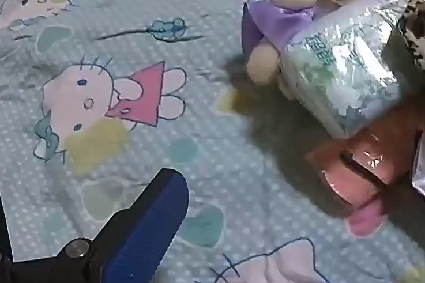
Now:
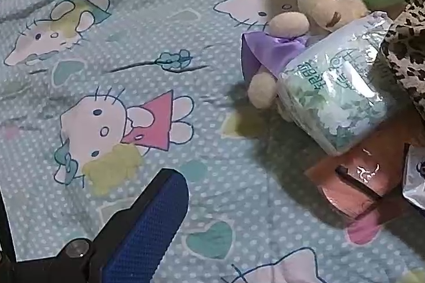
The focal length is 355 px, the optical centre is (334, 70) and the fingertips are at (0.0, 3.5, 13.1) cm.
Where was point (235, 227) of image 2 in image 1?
[227, 213]
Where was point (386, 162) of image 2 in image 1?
[393, 149]
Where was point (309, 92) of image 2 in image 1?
[317, 68]
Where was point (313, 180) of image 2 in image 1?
[315, 164]
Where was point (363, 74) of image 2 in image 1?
[376, 51]
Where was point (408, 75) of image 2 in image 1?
out of view
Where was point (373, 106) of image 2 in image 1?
[386, 87]
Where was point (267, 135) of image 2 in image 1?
[264, 114]
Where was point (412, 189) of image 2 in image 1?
[421, 179]
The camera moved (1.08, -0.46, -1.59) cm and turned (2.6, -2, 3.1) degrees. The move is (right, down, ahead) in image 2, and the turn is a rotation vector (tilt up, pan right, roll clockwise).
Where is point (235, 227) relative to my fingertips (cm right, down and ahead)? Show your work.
Same point in image 1: (227, 213)
Lens distortion: too large to triangulate
Depth by eye ≈ 18.8 cm
Right of the camera ≈ -5.8 cm
Down from the camera ≈ 9.2 cm
From the fingertips = (right, down, depth) − fingertips = (-5.8, 9.2, 18.8) − (0.0, 3.5, 13.1) = (-5.8, 5.7, 5.7) cm
Between the fingers? no
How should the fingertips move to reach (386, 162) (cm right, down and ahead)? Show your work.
Same point in image 1: (393, 149)
Lens distortion: small
With the camera's turn undone = (393, 149) rotated by (-2.6, 2, -3.1) degrees = (411, 163)
Shift in x = 411 − 386 = 25 px
Pixels from centre = 411 − 334 = 77 px
Depth = (focal length × move right − pixels from centre × move ahead) ÷ shift = (355 × 1.08 − 77 × (-1.59)) ÷ 25 = (383.4 − (-122.43)) ÷ 25 = 505.83 ÷ 25 = 20.2 cm
Right of the camera ≈ 3.1 cm
Down from the camera ≈ 5.4 cm
From the fingertips = (right, down, depth) − fingertips = (3.1, 5.4, 20.2) − (0.0, 3.5, 13.1) = (3.1, 1.9, 7.1) cm
Between the fingers? no
